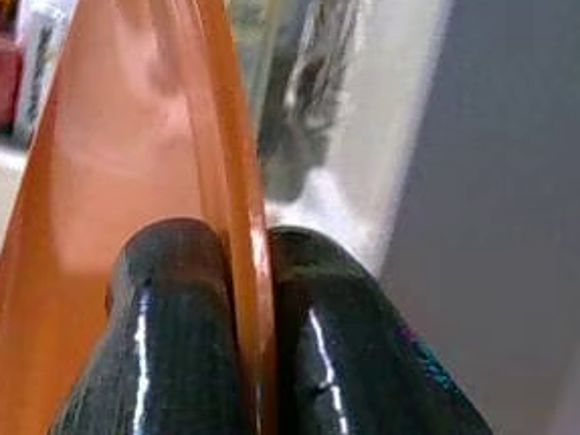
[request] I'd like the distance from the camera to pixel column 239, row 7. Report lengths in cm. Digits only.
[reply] 67.7
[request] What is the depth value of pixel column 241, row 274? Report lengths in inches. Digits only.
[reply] 3.0
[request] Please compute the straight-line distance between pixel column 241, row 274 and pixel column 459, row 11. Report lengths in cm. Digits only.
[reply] 28.3
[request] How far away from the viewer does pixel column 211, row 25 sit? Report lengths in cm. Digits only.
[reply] 9.6
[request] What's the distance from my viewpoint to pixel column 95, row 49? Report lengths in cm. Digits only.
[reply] 17.3
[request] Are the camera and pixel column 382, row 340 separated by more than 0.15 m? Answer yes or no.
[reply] No.
